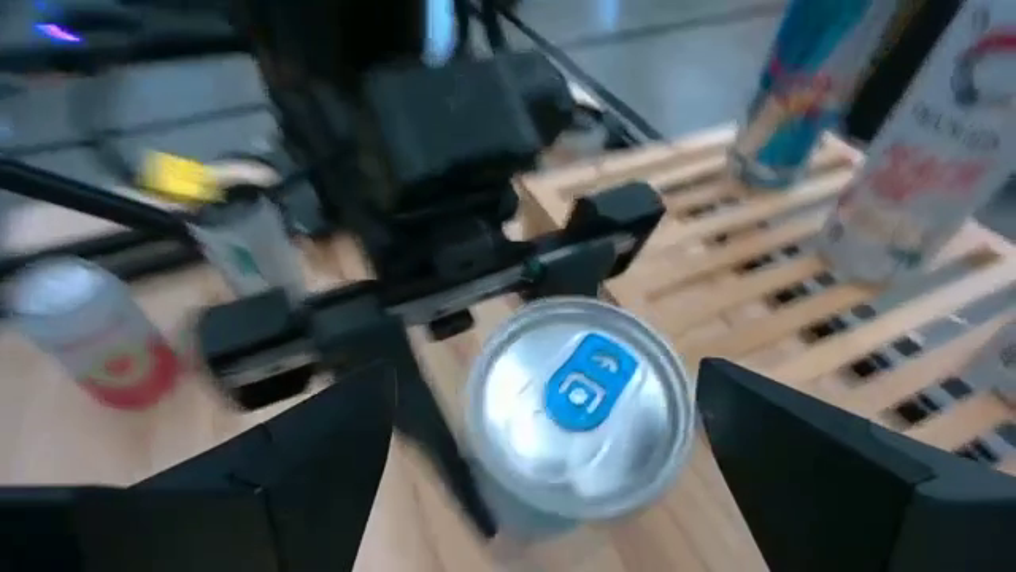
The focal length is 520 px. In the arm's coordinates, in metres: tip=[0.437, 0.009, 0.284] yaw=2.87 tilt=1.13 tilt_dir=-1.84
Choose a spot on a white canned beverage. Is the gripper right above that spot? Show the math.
White canned beverage: at (580, 388)
Where the gripper would land: (553, 382)
Offset right in the picture ≈ 0.005 m
Offset up in the picture ≈ -0.002 m
Picture right, in the arm's axes = (cos(yaw), sin(yaw)) = (cos(2.87), sin(2.87)) = (-0.963, 0.268)
Picture up, in the arm's axes = (-sin(yaw), cos(yaw)) = (-0.268, -0.963)
Move = offset right × picture right + offset up × picture up = 0.005 × (-0.963, 0.268) + (-0.002) × (-0.268, -0.963) = (-0.004, 0.003) m
Target = tip + move = (0.437, 0.009) + (-0.004, 0.003) = (0.433, 0.012) m
Length of the move = √((-0.004)² + 0.003²) = 0.005 m
Lined up (within 0.02 m)? 0.005 < 0.02, so yes
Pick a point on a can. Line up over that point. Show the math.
Can: at (75, 312)
Where the gripper would land: (553, 382)
Offset right in the picture ≈ -0.313 m
Offset up in the picture ≈ 0.174 m
Picture right, in the arm's axes = (cos(yaw), sin(yaw)) = (cos(2.87), sin(2.87)) = (-0.963, 0.268)
Picture up, in the arm's axes = (-sin(yaw), cos(yaw)) = (-0.268, -0.963)
Move = offset right × picture right + offset up × picture up = -0.313 × (-0.963, 0.268) + 0.174 × (-0.268, -0.963) = (0.255, -0.251) m
Target = tip + move = (0.437, 0.009) + (0.255, -0.251) = (0.692, -0.242) m
Length of the move = √(0.255² + (-0.251)²) = 0.358 m
Lined up to begin with (within 0.02 m)? 0.358 ≥ 0.02, so no
